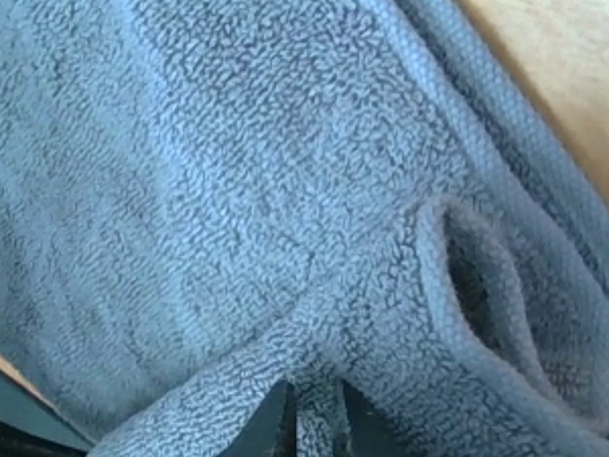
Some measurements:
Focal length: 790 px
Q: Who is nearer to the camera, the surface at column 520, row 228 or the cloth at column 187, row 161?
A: Looks like the surface at column 520, row 228.
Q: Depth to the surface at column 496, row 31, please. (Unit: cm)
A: It's 12.8 cm away.
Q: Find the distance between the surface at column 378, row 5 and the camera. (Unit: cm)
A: I'd estimate 12.9 cm.
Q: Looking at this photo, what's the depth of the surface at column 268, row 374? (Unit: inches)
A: The camera is 5.9 in from the surface at column 268, row 374.
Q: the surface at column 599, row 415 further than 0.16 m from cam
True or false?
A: false
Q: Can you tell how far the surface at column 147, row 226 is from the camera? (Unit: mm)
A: The surface at column 147, row 226 sits about 179 mm away.
